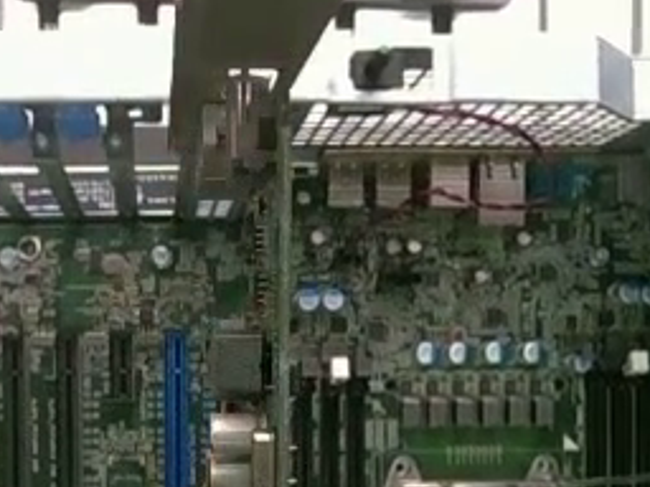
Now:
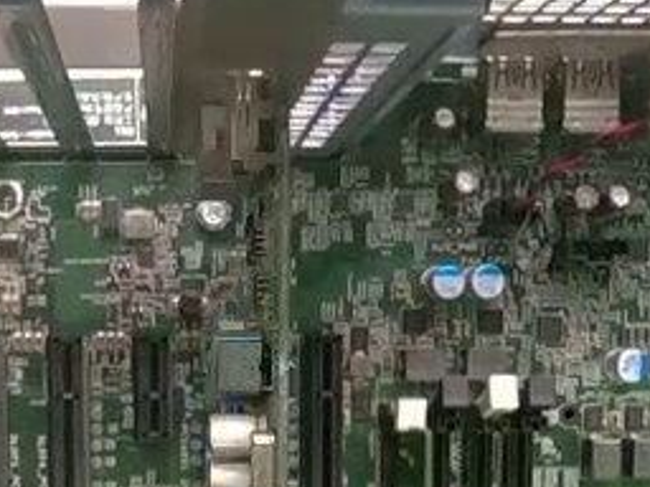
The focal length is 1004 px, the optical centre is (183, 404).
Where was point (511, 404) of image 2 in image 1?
[345, 375]
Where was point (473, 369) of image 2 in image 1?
[324, 354]
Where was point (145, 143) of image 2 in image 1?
[117, 212]
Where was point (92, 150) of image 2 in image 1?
[83, 217]
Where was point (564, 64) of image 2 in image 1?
[376, 166]
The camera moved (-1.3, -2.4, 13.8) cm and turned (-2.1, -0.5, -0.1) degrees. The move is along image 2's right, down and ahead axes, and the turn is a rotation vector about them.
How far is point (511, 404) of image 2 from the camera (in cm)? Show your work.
In image 1: (345, 375)
Lens distortion: small
Corrected for the turn = (345, 375) rotated by (2.1, 0.5, 0.1) degrees = (354, 338)
Shift in x = 354 - 511 = -157 px
Pixels from centre = 354 - 183 = 171 px
Depth = (focal length × move right - pixels from centre × move ahead) / shift = (1004 × (-1.3) - 171 × 13.8) / (-157) = (-1305.2 - 2359.8) / (-157) = -3665 / (-157) = 23.3 cm
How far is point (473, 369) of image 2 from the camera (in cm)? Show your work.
In image 1: (324, 354)
Lens distortion: small
Corrected for the turn = (324, 354) rotated by (2.1, 0.5, 0.1) degrees = (333, 317)
Shift in x = 333 - 473 = -140 px
Pixels from centre = 333 - 183 = 150 px
Depth = (focal length × move right - pixels from centre × move ahead) / shift = (1004 × (-1.3) - 150 × 13.8) / (-140) = (-1305.2 - 2070) / (-140) = -3375.2 / (-140) = 24.1 cm
